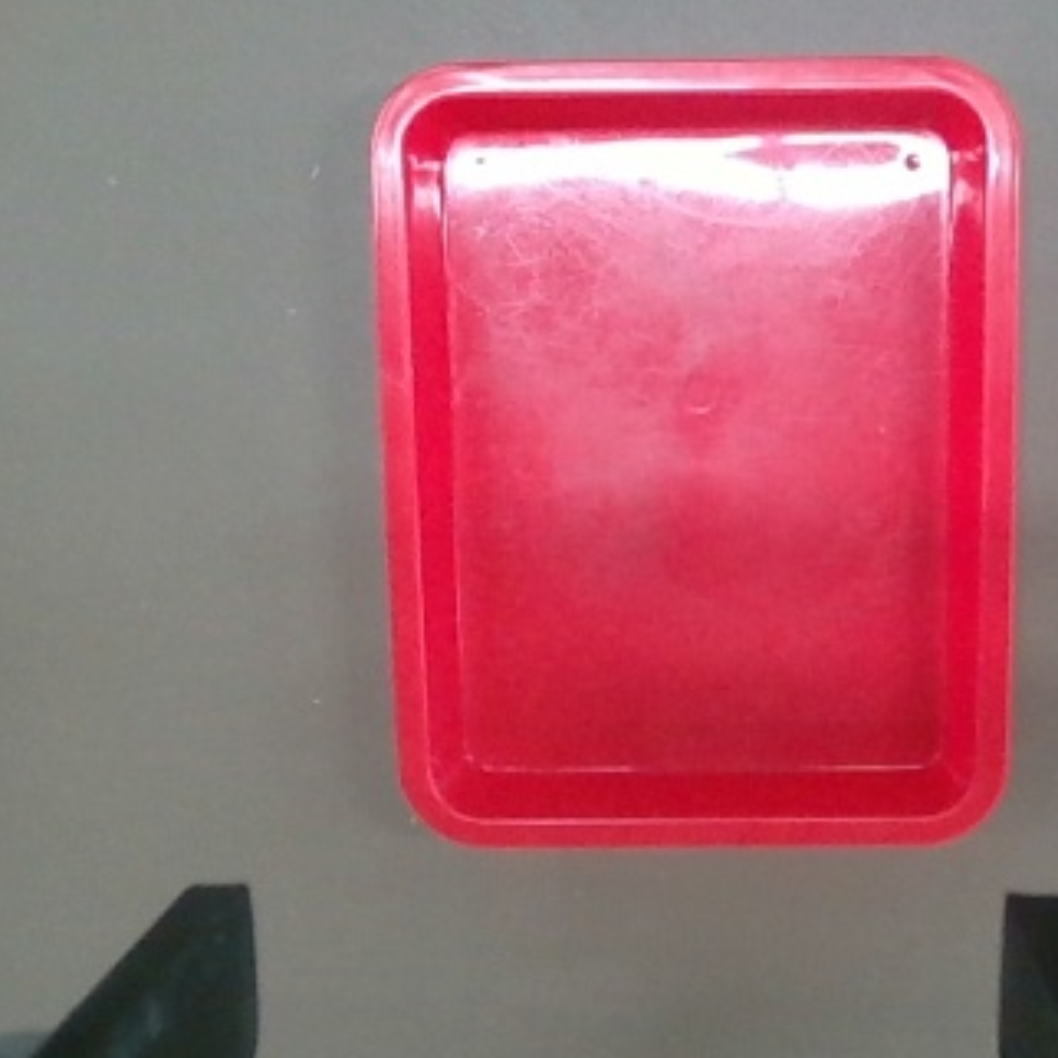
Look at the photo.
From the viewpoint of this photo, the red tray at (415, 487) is 535 mm away.
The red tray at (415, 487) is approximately 267 mm in width.
